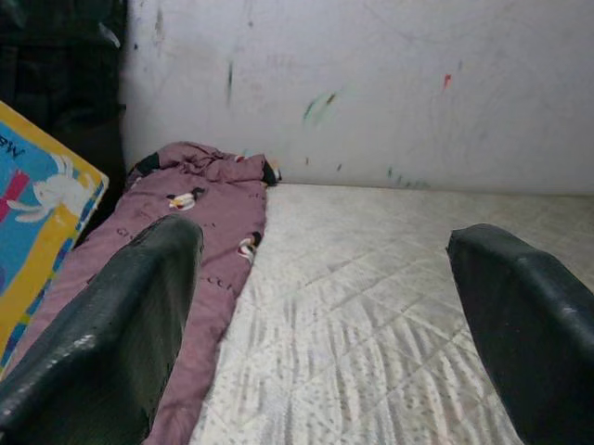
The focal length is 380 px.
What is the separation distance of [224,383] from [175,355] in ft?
1.75

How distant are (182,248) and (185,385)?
0.51m

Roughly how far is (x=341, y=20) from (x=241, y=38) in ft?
1.05

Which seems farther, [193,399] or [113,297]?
[193,399]

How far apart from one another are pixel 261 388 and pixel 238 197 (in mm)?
660

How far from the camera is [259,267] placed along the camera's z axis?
33.72 inches

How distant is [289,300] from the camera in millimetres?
747

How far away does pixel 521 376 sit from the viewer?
0.07 meters

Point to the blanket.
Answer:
[208, 240]

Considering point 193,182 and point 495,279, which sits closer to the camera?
point 495,279

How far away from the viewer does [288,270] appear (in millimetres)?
848

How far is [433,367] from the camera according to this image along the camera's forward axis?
60.2cm

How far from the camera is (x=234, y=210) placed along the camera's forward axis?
104.5 cm

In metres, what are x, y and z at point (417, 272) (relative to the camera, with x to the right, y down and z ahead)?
(0.274, 0.122, 0.858)

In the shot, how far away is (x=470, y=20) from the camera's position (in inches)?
46.27

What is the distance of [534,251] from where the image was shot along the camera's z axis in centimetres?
7.7

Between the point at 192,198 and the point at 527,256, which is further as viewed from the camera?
the point at 192,198

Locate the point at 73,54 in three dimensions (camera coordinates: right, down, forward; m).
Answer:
(-0.555, -0.410, 0.930)
